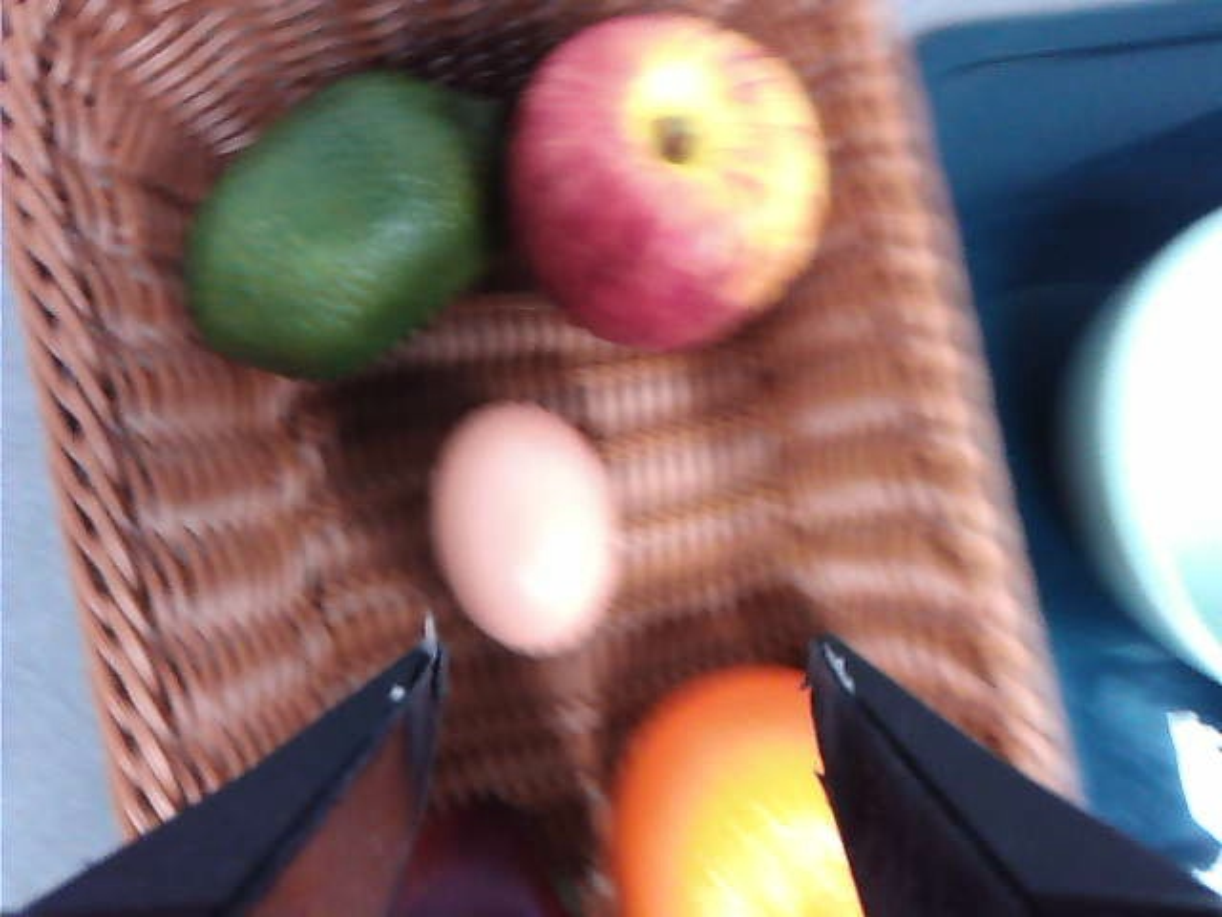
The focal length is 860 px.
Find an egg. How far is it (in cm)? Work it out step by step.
Position in the image: (524, 505)
Edge pixels: (524, 404), (524, 652)
Apparent size = 652 - 404 = 248 px
Physical size ≈ 5.9 cm
Distance = focal length · physical size / apparent size = 860 · 5.9 / 248 = 20.5 cm
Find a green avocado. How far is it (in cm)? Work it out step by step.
Position in the image: (340, 228)
Edge pixels: (209, 341), (494, 101)
Apparent size = √((494 - 209)² + (341 - 101)²) = 373 px
Physical size ≈ 8.6 cm
Distance = focal length · physical size / apparent size = 860 · 8.6 / 373 = 19.8 cm
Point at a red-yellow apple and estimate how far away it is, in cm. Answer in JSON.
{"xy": [669, 163], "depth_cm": 17.7}
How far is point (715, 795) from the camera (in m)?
0.185
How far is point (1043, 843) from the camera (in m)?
0.077
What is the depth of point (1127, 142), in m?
0.276
